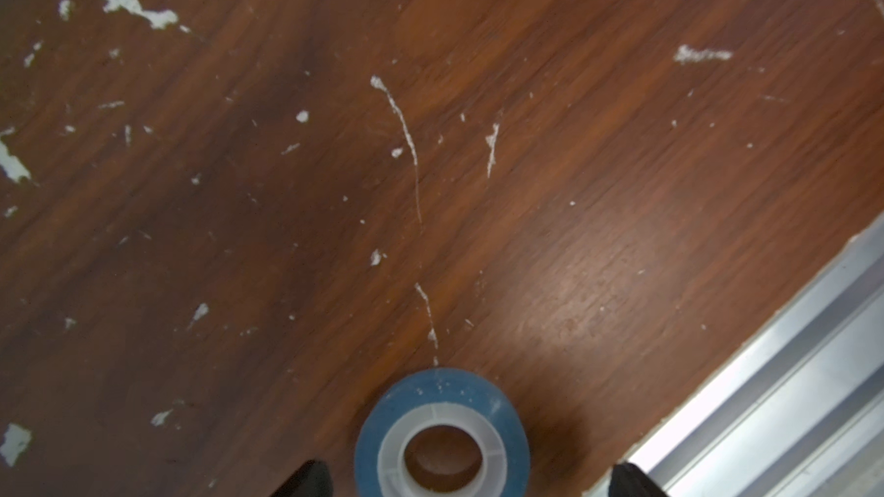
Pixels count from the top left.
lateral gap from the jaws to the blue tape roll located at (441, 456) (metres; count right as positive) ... -0.01
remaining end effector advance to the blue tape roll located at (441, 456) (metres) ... 0.01
